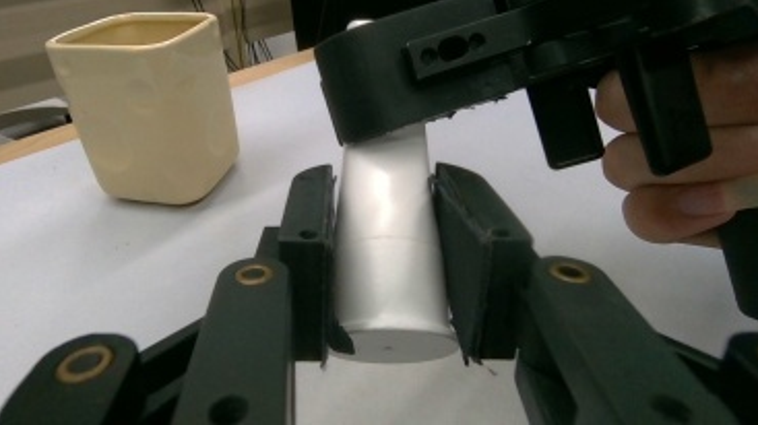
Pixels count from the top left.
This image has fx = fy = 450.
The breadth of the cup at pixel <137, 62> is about 97 mm.
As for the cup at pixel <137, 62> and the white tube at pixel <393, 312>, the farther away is the cup.
